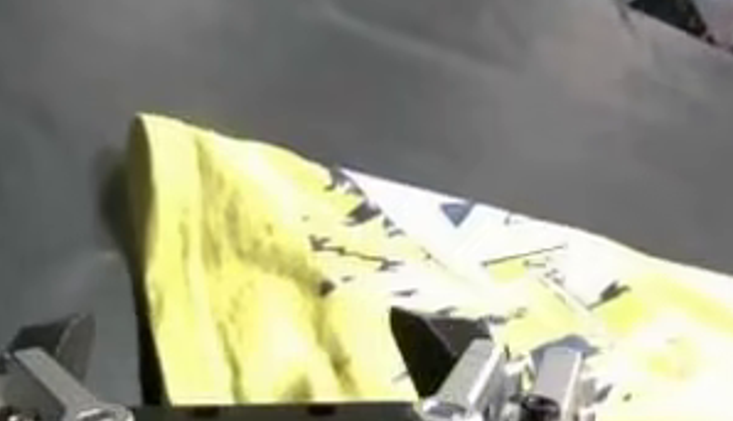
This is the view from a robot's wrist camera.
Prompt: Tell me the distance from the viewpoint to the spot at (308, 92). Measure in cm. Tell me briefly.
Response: Around 36.9 centimeters.

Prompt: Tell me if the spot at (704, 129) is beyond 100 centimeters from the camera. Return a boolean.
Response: false

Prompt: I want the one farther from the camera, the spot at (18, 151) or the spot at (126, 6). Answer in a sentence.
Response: The spot at (126, 6) is further away.

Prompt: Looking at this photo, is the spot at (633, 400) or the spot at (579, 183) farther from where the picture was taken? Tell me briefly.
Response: Looks like the spot at (579, 183).

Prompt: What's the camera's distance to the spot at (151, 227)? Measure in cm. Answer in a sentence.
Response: It's about 25.4 centimeters away.

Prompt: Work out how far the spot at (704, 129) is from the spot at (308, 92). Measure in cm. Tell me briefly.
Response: About 36.5 centimeters, straight-line.

